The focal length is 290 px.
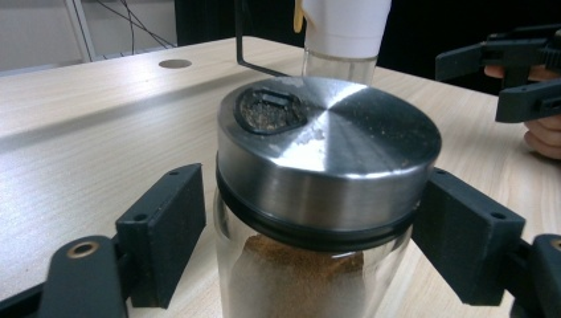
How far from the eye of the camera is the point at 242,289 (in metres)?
0.08

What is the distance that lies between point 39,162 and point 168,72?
9.72 inches

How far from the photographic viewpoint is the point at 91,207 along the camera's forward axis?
19.8 centimetres

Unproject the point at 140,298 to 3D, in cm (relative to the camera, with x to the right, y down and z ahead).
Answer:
(-3.4, 3.4, 7.0)

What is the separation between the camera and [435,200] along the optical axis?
0.08 metres

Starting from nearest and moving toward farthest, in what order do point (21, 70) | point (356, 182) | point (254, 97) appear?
1. point (356, 182)
2. point (254, 97)
3. point (21, 70)

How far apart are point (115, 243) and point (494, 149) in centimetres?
37.4

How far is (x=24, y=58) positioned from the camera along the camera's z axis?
121.6cm

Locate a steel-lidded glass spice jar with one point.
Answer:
(324,199)

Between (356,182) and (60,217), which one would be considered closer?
(356,182)

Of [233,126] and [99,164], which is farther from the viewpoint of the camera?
[99,164]

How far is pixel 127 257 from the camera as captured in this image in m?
0.06

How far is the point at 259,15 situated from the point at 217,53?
764mm

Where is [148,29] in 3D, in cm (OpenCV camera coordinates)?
(-72.3, -71.1, 156.6)

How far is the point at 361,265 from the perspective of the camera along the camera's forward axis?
7.7cm

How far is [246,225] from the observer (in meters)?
0.07

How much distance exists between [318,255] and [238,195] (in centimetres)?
2.1

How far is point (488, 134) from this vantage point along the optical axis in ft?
1.14
